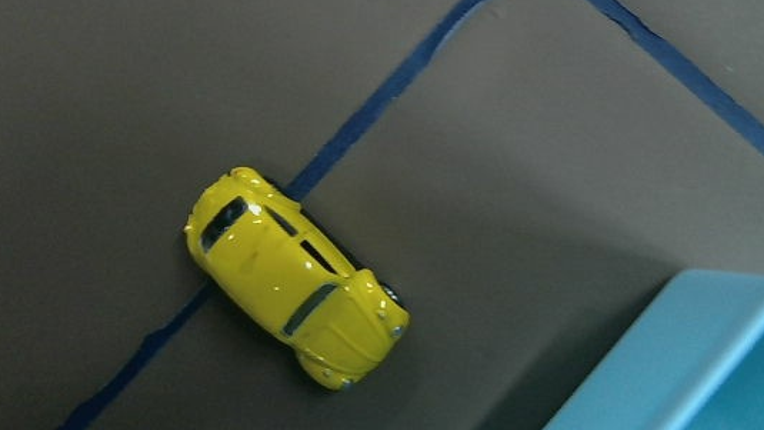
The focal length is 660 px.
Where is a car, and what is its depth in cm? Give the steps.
Location: (250, 237)
Edge pixels: (205, 189), (381, 362)
Span in pixels = √((381 − 205)² + (362 − 189)²) = 247 px
Real span ≈ 10.4 cm
Depth = focal length × real span / span in pixels = 660 × 10.4 / 247 = 27.8 cm
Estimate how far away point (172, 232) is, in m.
0.304
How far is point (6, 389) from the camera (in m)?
0.304
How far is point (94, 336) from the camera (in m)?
0.304
